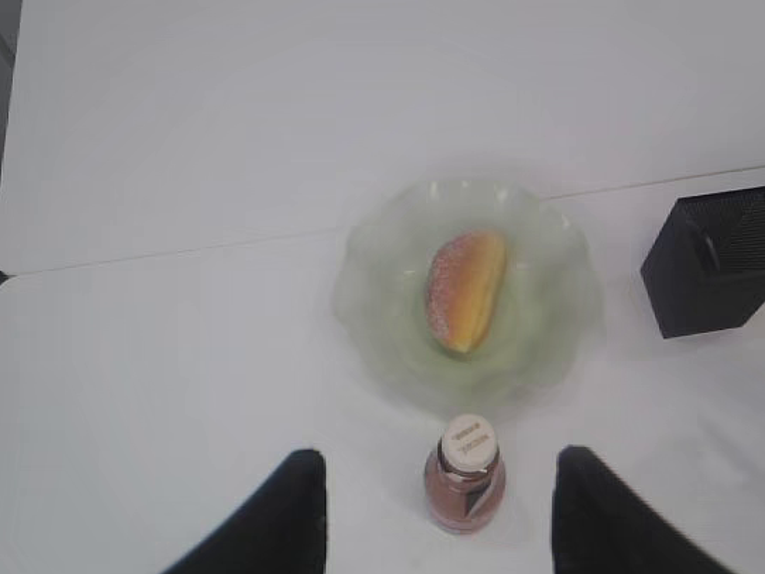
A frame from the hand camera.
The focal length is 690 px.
If the arm's fingers were set just wide enough for the bread at 469,264, would they be too wide for the pale green plate at 549,299?
No.
To fill a windowsill from end to end, which would you need a smaller number of, the pale green plate at 549,299 or the black pen holder at 723,253?
The pale green plate.
To bring the black pen holder at 723,253 to the middle of the view, should the viewport pan left or right?
Right.
